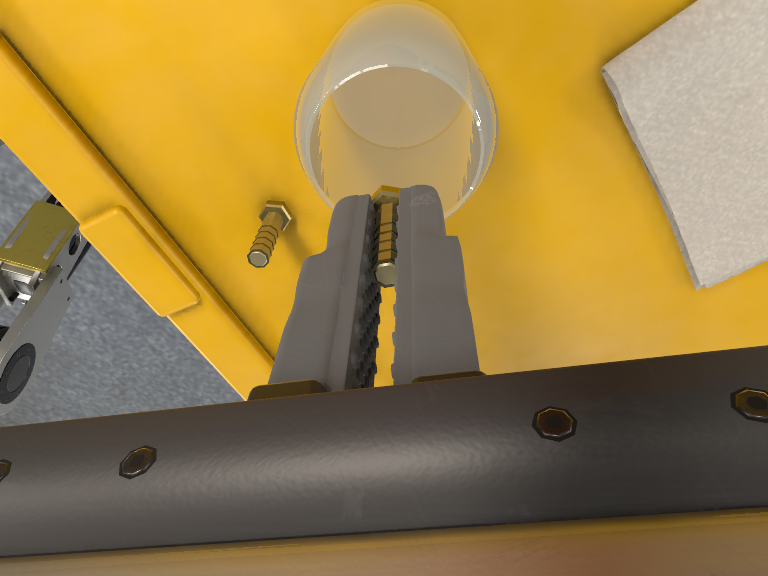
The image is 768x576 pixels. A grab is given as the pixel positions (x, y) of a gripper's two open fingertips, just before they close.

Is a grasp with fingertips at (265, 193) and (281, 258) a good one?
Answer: Yes

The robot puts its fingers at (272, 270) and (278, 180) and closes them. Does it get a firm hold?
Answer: Yes

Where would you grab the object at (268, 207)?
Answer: [[242, 212], [302, 237]]

